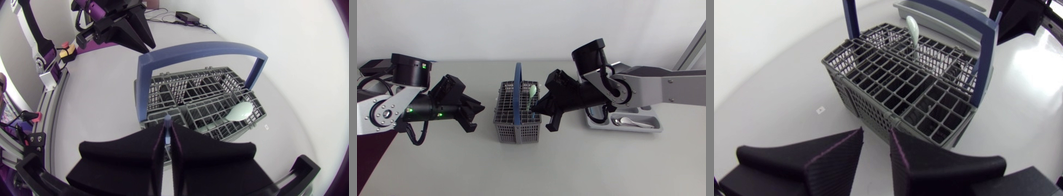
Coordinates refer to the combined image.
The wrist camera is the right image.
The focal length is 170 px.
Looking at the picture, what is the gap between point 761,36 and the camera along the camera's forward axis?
0.43 metres

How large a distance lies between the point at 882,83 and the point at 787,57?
481mm

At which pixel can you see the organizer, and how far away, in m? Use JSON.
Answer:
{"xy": [940, 10], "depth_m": 0.118}

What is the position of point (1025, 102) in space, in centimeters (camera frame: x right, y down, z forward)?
(31.1, 1.5, 28.0)

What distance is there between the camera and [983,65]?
0.403ft

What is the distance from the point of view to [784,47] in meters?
0.53

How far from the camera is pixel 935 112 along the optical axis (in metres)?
0.17

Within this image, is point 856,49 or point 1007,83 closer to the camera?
point 856,49

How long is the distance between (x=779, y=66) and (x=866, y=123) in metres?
0.41

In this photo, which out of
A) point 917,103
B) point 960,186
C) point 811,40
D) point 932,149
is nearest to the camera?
point 960,186

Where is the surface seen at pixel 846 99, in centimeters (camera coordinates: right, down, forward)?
(-7.4, 0.3, 28.1)

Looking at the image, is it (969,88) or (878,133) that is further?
(878,133)

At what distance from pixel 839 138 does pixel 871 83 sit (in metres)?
0.13

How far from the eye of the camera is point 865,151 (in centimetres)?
26.7

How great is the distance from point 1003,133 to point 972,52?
0.798ft

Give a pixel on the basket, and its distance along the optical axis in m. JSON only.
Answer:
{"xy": [907, 90], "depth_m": 0.190}

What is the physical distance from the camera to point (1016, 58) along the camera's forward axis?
36.9 centimetres

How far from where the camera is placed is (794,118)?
324 millimetres

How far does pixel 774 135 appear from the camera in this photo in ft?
0.98
